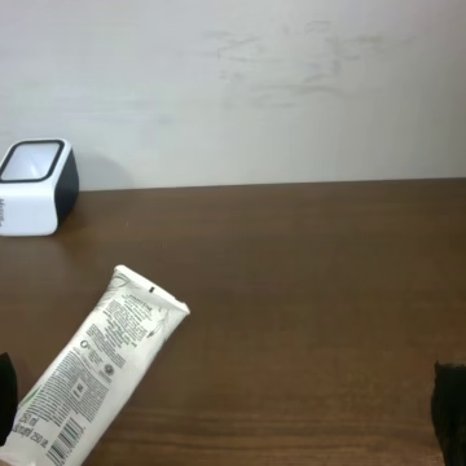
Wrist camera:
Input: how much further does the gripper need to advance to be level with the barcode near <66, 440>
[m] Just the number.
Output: 0.095
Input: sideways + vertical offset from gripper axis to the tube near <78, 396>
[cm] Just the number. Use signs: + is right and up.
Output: (-8.4, -12.9)
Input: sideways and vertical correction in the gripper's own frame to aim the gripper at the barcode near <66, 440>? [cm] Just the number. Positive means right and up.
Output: (-8.5, -13.7)
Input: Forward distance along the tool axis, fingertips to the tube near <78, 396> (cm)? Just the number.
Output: 12.0
